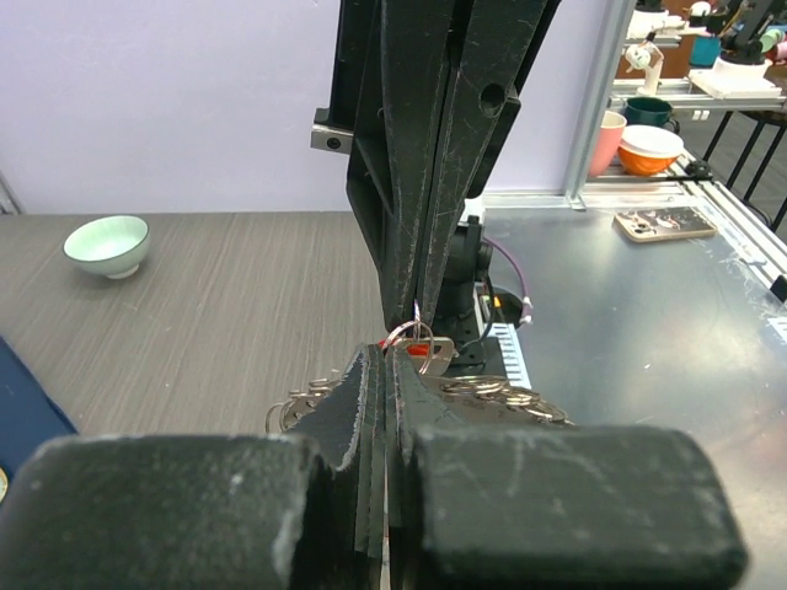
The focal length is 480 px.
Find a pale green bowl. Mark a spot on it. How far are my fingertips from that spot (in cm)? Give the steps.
Where the fingertips would meet: at (383, 356), depth ≈ 14.9 cm
Pale green bowl: at (111, 246), depth ≈ 70.1 cm
Forward = object depth - fingertip depth = 70.1 - 14.9 = 55.2 cm
Right of the fingertips ≈ -41.2 cm
Down from the fingertips ≈ -9.3 cm
Straight-line distance = sqrt(forward^2 + right^2 + down^2) = sqrt(55.2^2 + (-41.2)^2 + (-9.3)^2) = 69.5 cm
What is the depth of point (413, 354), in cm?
16.2
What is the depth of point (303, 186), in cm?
83.0
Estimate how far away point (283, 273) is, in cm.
69.8
